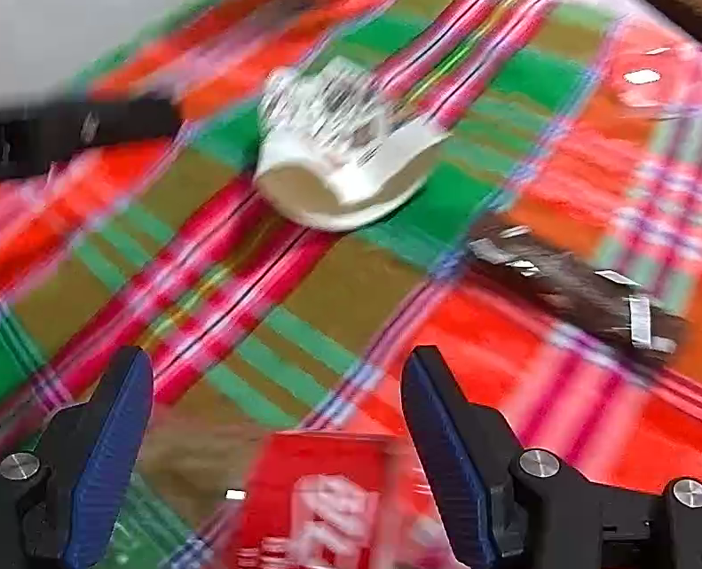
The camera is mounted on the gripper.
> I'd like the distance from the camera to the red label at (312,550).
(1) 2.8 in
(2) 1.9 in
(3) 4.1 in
(3)
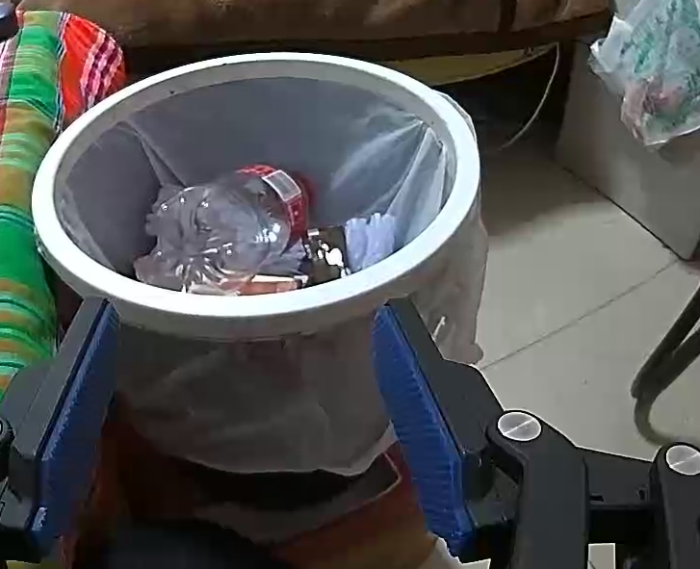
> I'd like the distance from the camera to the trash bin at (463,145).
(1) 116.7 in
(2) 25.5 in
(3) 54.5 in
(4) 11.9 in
(4)
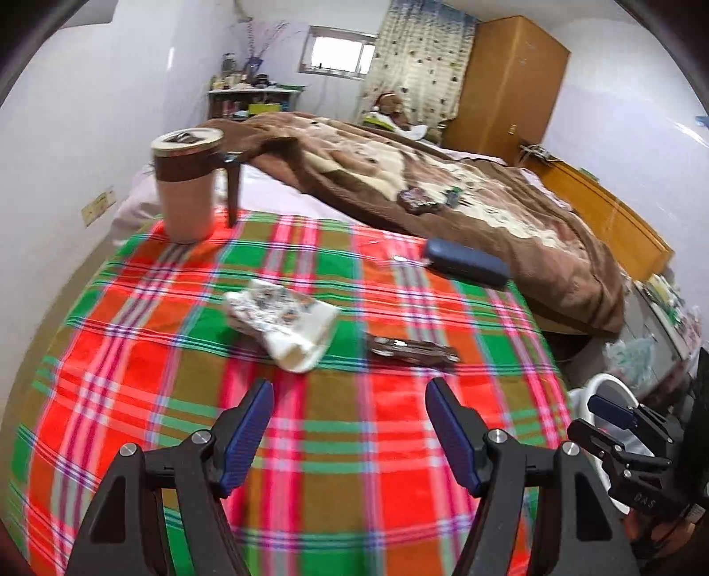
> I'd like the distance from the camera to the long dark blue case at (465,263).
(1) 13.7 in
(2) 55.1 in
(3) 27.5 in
(1)
